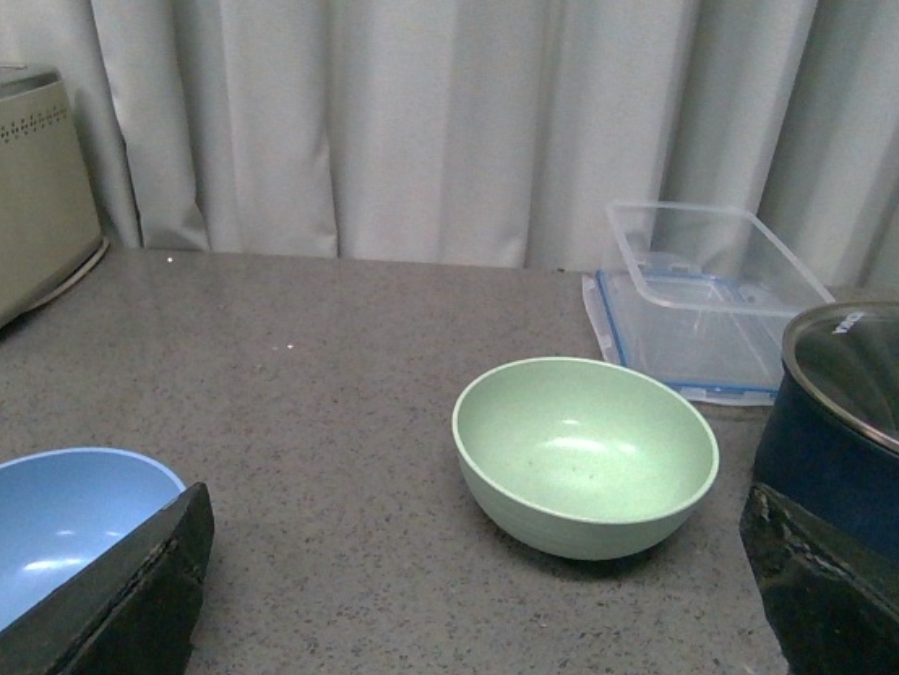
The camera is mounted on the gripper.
**How far should the end effector advance along its axis to be level with the green bowl at (589,460)? Reply in plain English.**
The approach depth from the fingertips to the green bowl at (589,460) is about 23.0 cm.

**Is the target, the green bowl at (589,460), left or right of where the fingers are? Reply in plain English.**
In the photo, the green bowl at (589,460) is found to the right of the gripper.

